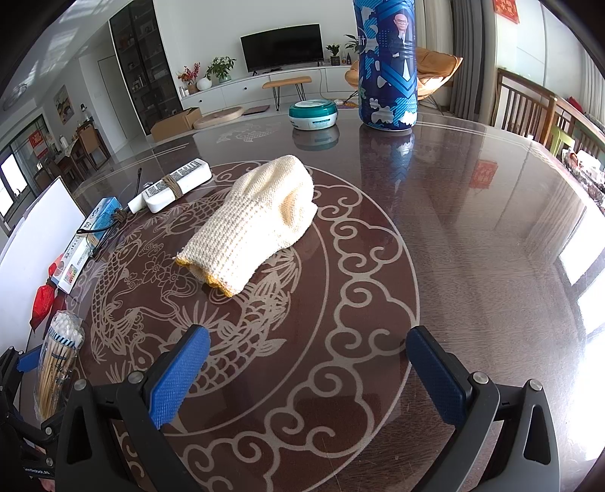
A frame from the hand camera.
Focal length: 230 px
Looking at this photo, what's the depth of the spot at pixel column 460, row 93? 1.475 m
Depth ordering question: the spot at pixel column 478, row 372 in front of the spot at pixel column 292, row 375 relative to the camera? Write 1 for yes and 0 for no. 1
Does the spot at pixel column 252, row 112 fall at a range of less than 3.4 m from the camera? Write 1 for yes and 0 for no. 1
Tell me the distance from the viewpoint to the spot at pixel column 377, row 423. 0.089 m
